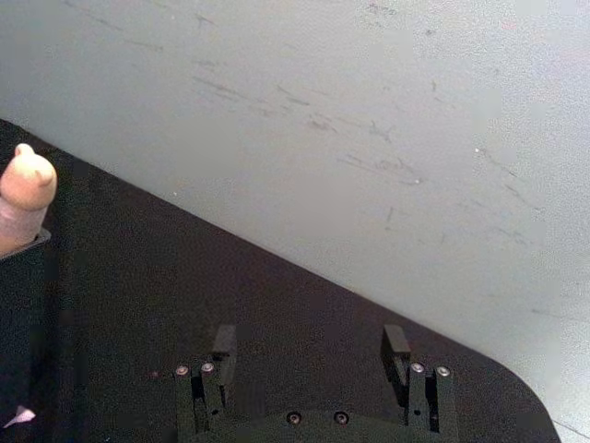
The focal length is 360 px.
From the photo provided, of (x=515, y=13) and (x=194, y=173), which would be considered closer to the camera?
(x=515, y=13)

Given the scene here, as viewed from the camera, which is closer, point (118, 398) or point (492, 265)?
point (118, 398)

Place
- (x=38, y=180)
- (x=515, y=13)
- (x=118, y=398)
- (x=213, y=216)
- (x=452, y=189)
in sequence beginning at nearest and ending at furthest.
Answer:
(x=38, y=180) < (x=118, y=398) < (x=515, y=13) < (x=452, y=189) < (x=213, y=216)

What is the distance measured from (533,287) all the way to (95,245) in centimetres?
45.5

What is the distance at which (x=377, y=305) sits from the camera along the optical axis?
16.87 inches

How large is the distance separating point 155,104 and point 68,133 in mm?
147

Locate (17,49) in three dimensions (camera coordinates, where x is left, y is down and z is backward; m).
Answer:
(0.353, -0.221, -0.461)

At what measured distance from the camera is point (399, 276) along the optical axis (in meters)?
0.43

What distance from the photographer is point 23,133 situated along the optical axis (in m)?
0.48

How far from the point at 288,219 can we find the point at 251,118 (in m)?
0.12

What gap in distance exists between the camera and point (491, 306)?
0.41 m

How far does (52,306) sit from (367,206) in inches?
12.17

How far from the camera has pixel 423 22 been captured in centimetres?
32.9

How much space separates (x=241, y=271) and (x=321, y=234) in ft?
0.35

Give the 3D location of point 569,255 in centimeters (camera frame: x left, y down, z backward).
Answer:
(-28.2, 3.4, -36.7)

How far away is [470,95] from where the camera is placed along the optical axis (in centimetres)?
34.0

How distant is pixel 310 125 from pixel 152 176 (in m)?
0.22

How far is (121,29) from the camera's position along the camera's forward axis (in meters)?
0.41

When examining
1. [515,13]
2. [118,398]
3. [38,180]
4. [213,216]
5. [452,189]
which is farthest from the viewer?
[213,216]

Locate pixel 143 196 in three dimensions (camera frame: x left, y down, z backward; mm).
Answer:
(187, -32, -453)

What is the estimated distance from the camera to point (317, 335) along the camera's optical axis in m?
0.35

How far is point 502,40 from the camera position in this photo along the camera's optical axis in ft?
1.04

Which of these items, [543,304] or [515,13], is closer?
[515,13]
